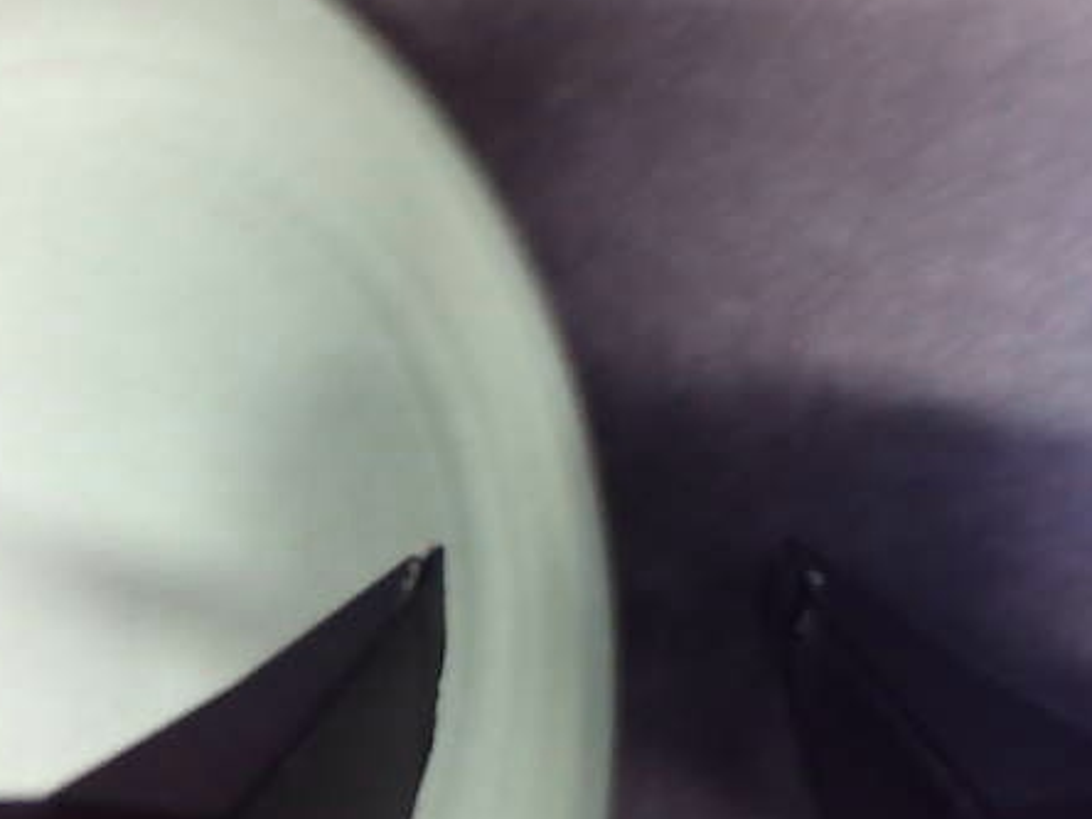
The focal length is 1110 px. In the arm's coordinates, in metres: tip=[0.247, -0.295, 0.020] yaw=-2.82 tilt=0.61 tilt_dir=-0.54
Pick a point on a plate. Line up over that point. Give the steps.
Plate: at (129, 333)
Spot straight below the gripper: (638, 574)
Offset right in the image: about -0.077 m
Offset up in the image: about 0.034 m
Image right, in the arm's axes = (cos(yaw), sin(yaw)) = (cos(-2.82), sin(-2.82)) = (-0.949, -0.316)
Image up, in the arm's axes = (-sin(yaw), cos(yaw)) = (0.316, -0.949)
Move = offset right * image right + offset up * image up = -0.077 * (-0.949, -0.316) + 0.034 * (0.316, -0.949) = (0.084, -0.008) m
Target = tip + move = (0.247, -0.295) + (0.084, -0.008) = (0.331, -0.303) m
Distance to move = sqrt(0.084^2 + (-0.008)^2) = 0.084 m
Already lined up (within 0.02 m)? 0.084 >= 0.02, so no
